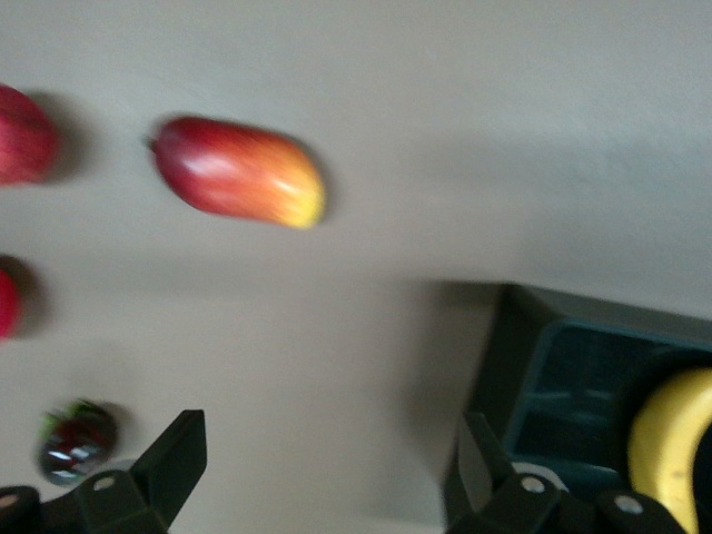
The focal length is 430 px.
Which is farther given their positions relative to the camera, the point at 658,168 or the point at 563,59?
the point at 658,168

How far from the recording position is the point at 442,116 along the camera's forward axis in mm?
320

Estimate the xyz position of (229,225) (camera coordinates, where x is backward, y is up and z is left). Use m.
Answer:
(-0.343, 0.037, 0.103)

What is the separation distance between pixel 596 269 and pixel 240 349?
0.308 m

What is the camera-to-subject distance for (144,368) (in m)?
0.379

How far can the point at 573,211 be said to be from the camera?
1.117 feet

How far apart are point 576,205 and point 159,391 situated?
38.9 centimetres

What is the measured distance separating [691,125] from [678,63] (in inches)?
1.81

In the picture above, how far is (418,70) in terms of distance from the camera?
0.311 m

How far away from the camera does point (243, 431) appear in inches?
15.66

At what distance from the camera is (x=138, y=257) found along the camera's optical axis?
0.350 m

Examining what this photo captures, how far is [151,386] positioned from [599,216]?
40.7cm

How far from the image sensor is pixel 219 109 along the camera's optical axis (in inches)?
12.55

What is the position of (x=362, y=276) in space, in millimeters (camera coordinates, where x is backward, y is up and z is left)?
(-356, -4, -2)

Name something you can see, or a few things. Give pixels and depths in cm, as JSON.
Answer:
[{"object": "elongated fruit", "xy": [238, 171], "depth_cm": 27.7}, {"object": "black box", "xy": [579, 389], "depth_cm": 38.6}]

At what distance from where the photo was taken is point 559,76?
1.023ft

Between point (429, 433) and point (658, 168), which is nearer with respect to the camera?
point (658, 168)

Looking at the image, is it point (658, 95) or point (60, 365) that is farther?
point (60, 365)
